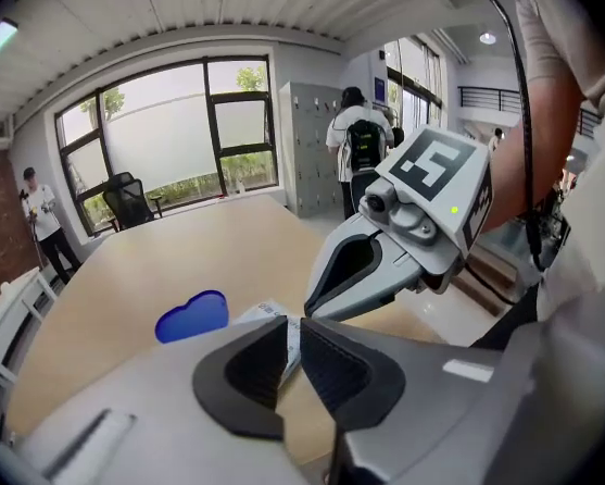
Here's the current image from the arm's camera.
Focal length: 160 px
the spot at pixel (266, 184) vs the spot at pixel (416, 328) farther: the spot at pixel (266, 184)
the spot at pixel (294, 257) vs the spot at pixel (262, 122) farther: the spot at pixel (262, 122)
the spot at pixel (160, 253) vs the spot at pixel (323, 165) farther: the spot at pixel (323, 165)
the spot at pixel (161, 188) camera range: 7.1 ft
